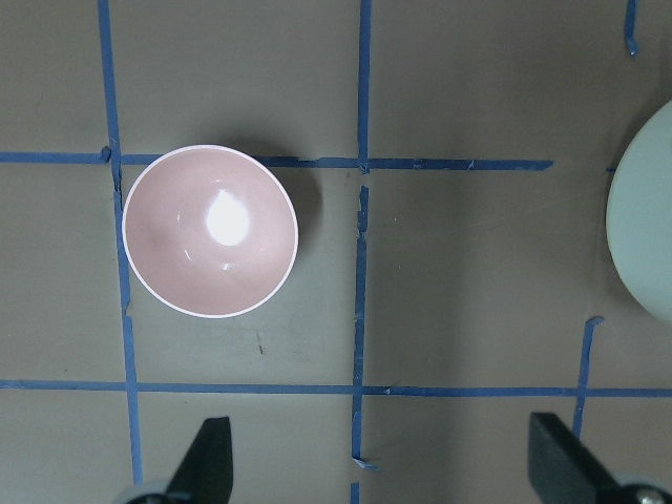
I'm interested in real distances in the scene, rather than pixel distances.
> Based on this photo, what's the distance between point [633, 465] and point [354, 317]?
about 355 mm
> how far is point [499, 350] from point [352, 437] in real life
about 184 mm
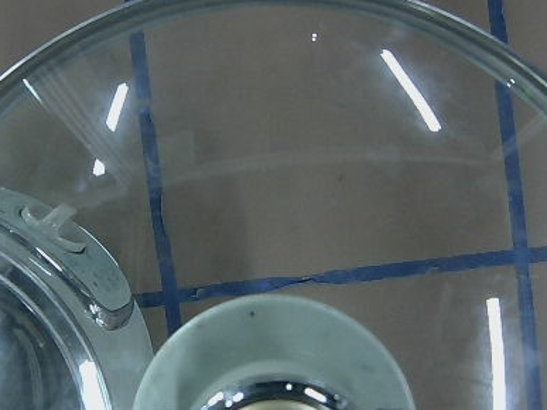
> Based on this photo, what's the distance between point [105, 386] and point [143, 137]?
about 201 mm
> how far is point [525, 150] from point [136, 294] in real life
about 277 mm
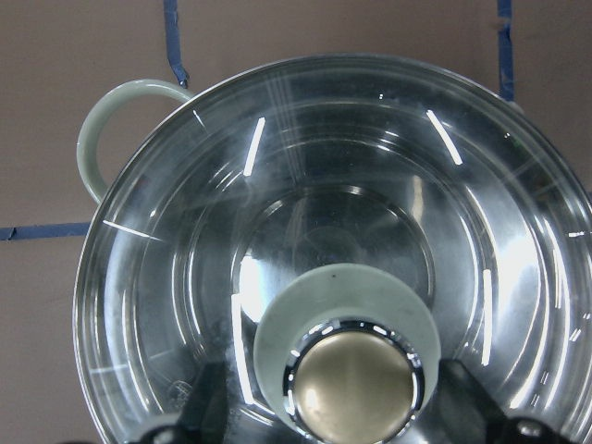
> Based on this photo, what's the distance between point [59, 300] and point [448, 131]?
about 308 mm
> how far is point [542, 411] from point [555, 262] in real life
about 72 mm
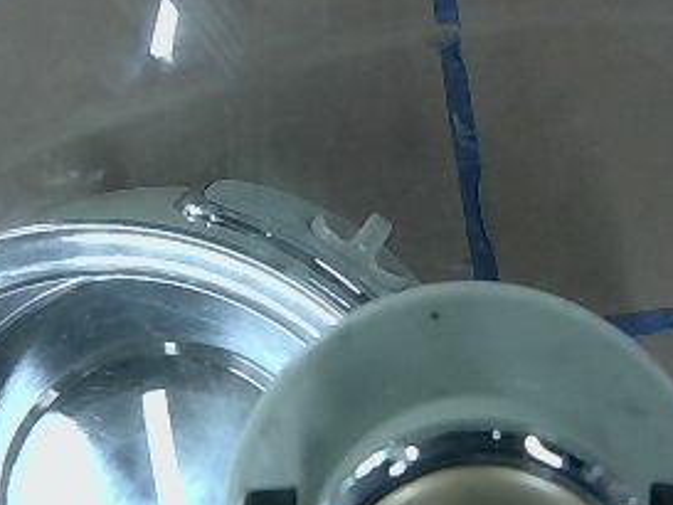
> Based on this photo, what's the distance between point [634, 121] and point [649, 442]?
about 321 mm
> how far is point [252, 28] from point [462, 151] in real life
about 102 mm
